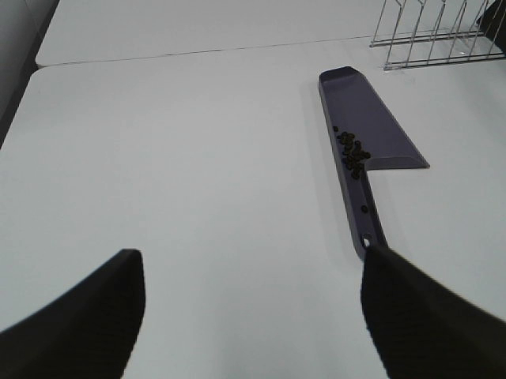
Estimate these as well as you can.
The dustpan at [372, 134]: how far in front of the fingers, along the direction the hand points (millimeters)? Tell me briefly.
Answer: Looks like 379 millimeters.
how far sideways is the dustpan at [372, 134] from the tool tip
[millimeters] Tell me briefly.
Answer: Estimate: 160 millimeters to the right.
